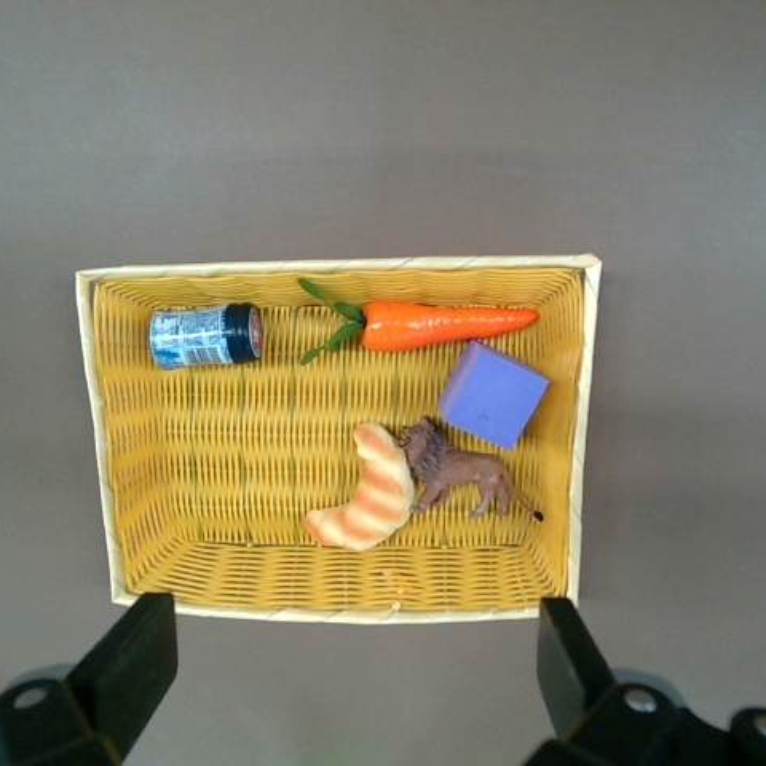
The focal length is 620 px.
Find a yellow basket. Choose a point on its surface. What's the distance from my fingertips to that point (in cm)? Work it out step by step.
Where the fingertips would meet: pixel (363, 610), depth ≈ 16.4 cm
Yellow basket: pixel (217, 455), depth ≈ 54.8 cm
Ahead = object depth − fingertip depth = 54.8 − 16.4 = 38.4 cm
Right of the fingertips ≈ -15.5 cm
Down from the fingertips ≈ 0.3 cm
Total distance = √(ahead² + right² + down²) = √(38.4² + (-15.5)² + 0.3²) = 41.4 cm
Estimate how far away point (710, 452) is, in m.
0.535
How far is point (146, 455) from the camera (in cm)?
53.4
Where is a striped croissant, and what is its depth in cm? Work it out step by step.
Position in the image: (377, 511)
Edges: (340, 546), (397, 446)
Span in the image = √((397 − 340)² + (546 − 446)²) = 115 px
Real span ≈ 10.1 cm
Depth = focal length × real span ÷ span in the image = 620 × 10.1 ÷ 115 = 54.5 cm
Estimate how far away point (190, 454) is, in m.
0.549
